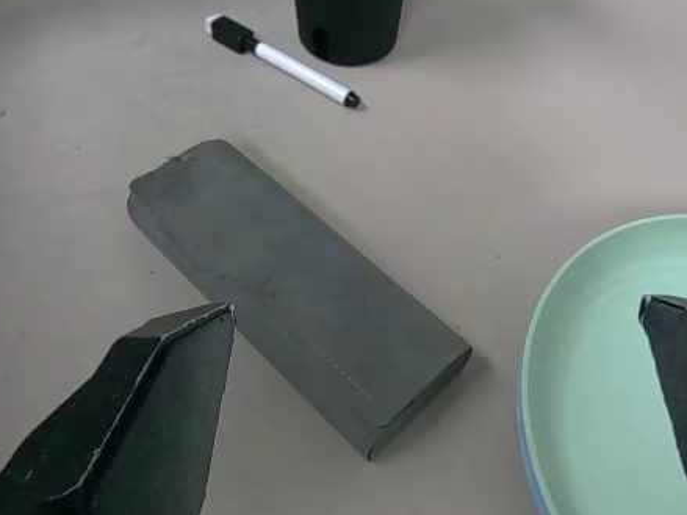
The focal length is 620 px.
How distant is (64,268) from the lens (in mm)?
253

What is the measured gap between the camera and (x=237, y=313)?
0.24 meters

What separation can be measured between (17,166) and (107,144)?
4.0 centimetres

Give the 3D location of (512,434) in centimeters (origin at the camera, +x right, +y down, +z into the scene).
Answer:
(6.1, 6.4, 22.0)

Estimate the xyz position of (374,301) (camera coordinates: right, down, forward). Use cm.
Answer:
(1.2, 1.6, 22.9)

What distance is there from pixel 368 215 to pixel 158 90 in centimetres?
13.0

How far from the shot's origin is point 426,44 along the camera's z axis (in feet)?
1.16

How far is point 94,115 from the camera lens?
304 millimetres

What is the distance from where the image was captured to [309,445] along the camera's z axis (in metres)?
0.21

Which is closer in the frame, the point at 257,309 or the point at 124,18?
the point at 257,309

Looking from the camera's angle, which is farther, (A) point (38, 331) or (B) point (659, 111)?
(B) point (659, 111)

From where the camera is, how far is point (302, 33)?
0.34 m

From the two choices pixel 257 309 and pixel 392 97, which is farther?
pixel 392 97

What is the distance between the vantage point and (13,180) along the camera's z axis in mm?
279

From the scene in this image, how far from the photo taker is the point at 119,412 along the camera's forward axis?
0.07 m

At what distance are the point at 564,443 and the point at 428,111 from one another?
18.0 centimetres

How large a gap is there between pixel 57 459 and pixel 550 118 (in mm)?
309

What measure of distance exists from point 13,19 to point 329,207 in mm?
219

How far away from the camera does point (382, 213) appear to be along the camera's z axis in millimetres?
279

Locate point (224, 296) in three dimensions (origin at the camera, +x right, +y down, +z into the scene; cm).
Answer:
(-4.6, 1.5, 24.0)

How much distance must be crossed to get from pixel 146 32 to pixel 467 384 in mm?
258
